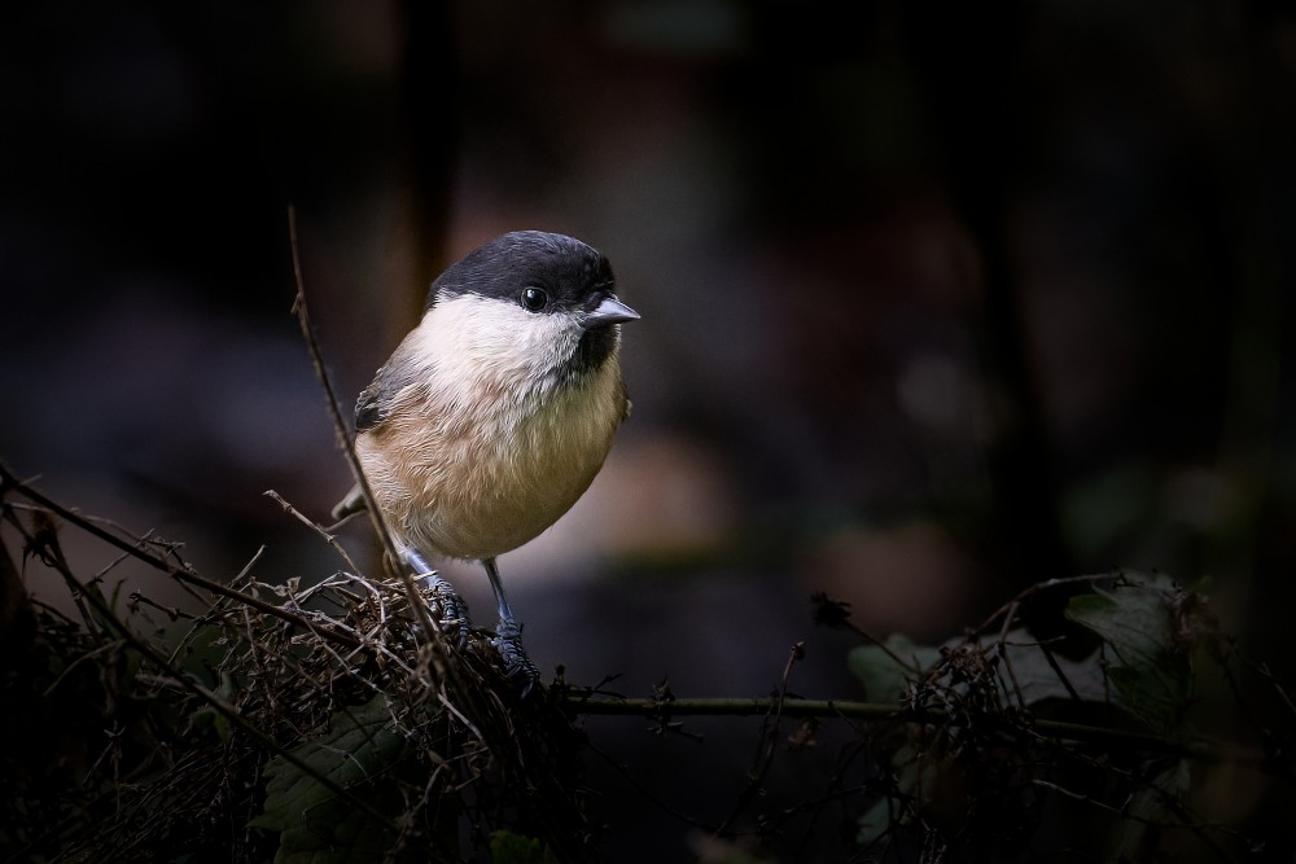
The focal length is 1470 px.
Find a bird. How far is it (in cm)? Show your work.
Pixel: (493, 413)
Edges: (446, 623), (555, 235)
Apparent span = √((555 - 446)² + (623 - 235)²) = 403 px
Physical span ≈ 6.6 cm
Distance = focal length · physical span / apparent span = 1470 · 6.6 / 403 = 24.1 cm
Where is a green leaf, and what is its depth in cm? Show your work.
Pixel: (1142, 647)
Edges: (1117, 583), (1173, 731)
Apparent span = √((1173 - 1117)² + (731 - 583)²) = 158 px
Physical span ≈ 2.2 cm
Distance = focal length · physical span / apparent span = 1470 · 2.2 / 158 = 20.5 cm
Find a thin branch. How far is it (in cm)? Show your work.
Pixel: (932, 716)
Edges: (564, 701), (1290, 768)
Apparent span = √((1290 - 564)² + (768 - 701)²) = 729 px
Physical span ≈ 10.4 cm
Distance = focal length · physical span / apparent span = 1470 · 10.4 / 729 = 21.0 cm
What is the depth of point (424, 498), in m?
0.244
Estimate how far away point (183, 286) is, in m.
0.295
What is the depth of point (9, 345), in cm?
28.6
